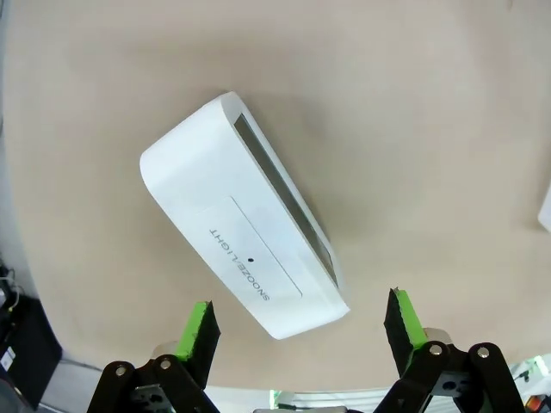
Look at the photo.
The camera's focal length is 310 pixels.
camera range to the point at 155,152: 12.9 centimetres.
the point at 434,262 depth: 24.2 centimetres.
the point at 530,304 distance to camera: 28.1 centimetres.
